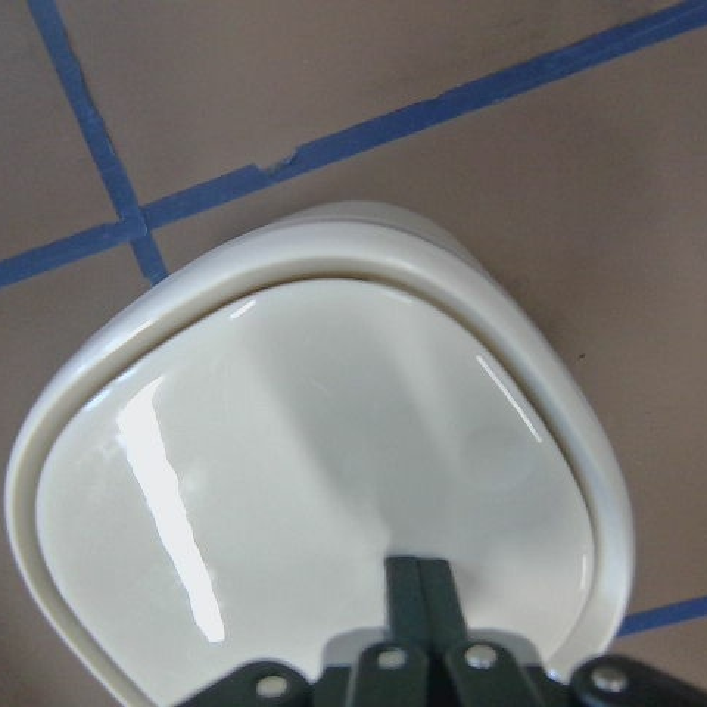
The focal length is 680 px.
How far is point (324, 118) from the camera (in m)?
0.25
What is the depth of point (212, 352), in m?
0.14
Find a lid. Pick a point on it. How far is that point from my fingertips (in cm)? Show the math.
Where the fingertips would meet: at (417, 604), depth ≈ 16.0 cm
Lid: at (324, 427), depth ≈ 14.8 cm
Forward = object depth - fingertip depth = 14.8 - 16.0 = -1.2 cm
Right of the fingertips ≈ -2.1 cm
Down from the fingertips ≈ -4.3 cm
Distance = sqrt(forward^2 + right^2 + down^2) = sqrt((-1.2)^2 + (-2.1)^2 + (-4.3)^2) = 4.9 cm
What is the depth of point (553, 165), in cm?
25.0
